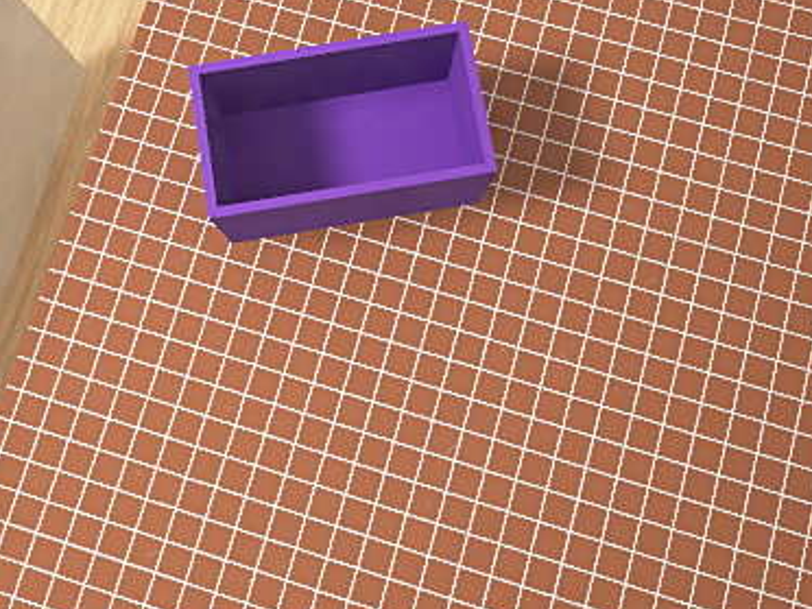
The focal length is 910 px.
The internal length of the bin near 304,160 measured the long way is 14.5 centimeters.
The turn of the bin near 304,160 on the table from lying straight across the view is 10°.
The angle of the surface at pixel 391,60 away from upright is 0°.
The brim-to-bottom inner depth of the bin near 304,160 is 7.9 centimeters.
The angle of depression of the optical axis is 84°.
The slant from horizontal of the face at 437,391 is 0°.
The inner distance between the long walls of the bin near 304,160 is 7.6 centimeters.
